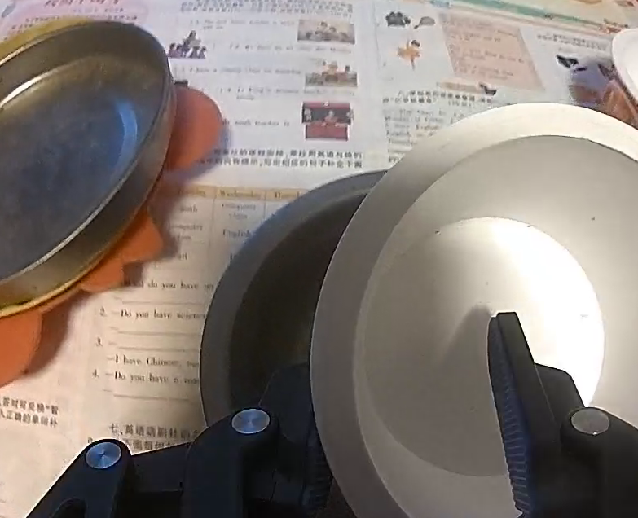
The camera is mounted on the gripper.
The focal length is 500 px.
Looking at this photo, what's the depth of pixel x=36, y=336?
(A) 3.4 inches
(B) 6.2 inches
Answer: (B)
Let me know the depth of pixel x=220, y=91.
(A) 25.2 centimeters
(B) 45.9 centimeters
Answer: (A)
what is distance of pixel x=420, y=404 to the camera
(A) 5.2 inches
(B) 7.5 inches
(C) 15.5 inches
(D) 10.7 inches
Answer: (A)
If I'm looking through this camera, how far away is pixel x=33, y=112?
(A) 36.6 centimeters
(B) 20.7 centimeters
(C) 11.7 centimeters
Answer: (B)
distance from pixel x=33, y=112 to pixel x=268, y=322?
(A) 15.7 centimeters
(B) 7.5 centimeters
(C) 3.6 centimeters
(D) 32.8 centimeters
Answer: (A)
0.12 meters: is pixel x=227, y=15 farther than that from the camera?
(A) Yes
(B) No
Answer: (A)
